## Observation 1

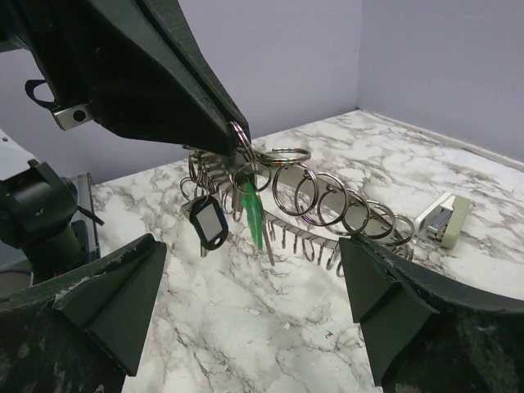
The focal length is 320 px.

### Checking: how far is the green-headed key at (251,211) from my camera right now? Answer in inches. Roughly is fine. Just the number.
6

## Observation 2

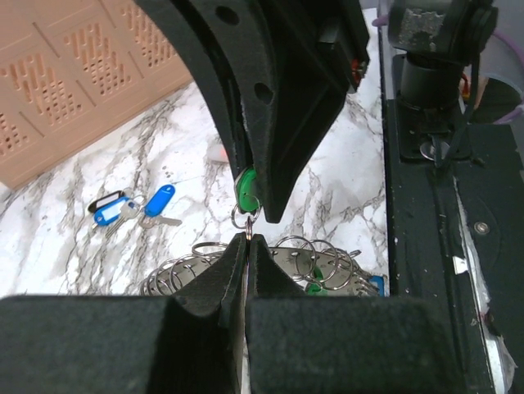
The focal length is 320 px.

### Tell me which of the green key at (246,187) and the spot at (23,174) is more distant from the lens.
spot at (23,174)

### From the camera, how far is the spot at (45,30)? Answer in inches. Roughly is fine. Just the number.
15

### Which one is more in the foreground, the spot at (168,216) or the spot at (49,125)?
spot at (168,216)

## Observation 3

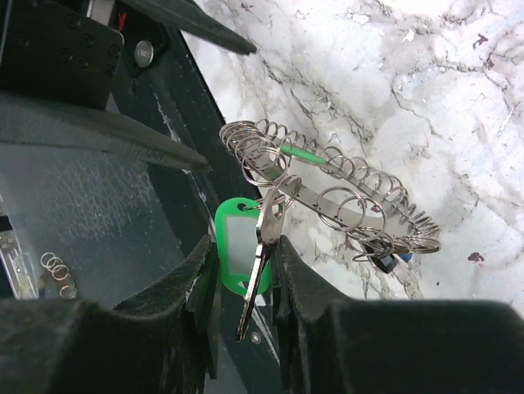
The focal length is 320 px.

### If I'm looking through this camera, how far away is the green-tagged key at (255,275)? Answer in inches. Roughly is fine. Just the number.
5

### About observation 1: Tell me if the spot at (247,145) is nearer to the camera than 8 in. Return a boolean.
True

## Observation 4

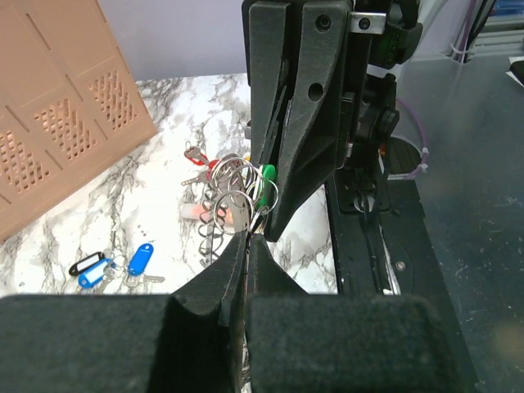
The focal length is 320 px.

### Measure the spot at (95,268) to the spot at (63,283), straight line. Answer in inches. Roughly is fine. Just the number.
2

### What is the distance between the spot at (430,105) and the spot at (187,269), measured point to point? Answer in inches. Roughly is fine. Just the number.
19

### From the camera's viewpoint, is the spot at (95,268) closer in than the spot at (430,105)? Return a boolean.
True

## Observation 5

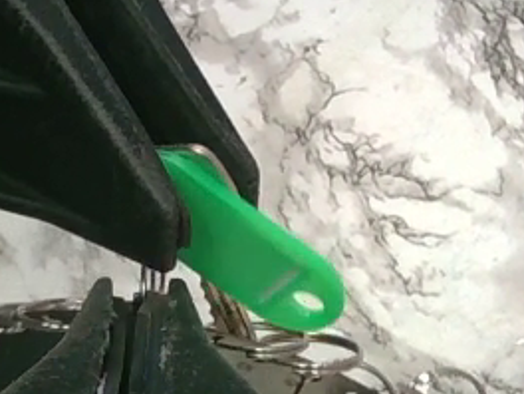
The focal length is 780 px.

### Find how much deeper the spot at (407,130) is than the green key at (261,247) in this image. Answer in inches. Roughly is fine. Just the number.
11

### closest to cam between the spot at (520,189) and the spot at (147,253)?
spot at (147,253)

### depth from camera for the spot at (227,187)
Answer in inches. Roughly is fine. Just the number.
5

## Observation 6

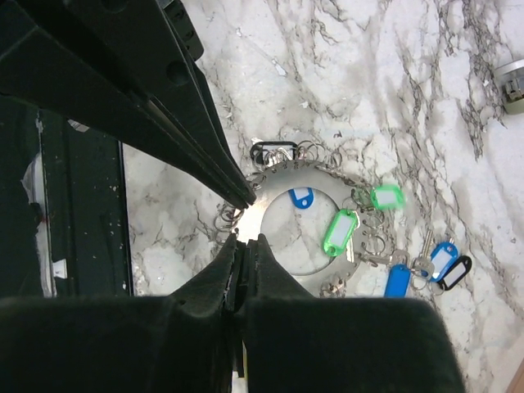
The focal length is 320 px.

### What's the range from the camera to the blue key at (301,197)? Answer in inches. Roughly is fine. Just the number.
13

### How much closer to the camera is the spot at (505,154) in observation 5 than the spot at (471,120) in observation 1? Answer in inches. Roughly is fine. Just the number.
11

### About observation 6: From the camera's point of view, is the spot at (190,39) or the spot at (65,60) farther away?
spot at (190,39)

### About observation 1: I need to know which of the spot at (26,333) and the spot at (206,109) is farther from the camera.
spot at (206,109)

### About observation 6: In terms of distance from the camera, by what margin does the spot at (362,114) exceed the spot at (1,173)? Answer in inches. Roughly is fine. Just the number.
3

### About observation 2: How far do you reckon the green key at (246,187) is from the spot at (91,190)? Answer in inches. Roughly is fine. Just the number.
14

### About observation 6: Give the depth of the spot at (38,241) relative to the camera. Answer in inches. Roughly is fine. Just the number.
11

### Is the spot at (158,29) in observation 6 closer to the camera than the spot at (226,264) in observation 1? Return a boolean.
True

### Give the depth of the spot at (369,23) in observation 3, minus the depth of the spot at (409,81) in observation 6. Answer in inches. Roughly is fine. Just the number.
-4

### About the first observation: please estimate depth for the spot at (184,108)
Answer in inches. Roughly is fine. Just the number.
5

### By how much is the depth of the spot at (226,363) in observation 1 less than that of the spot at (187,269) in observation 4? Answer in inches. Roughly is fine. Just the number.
4

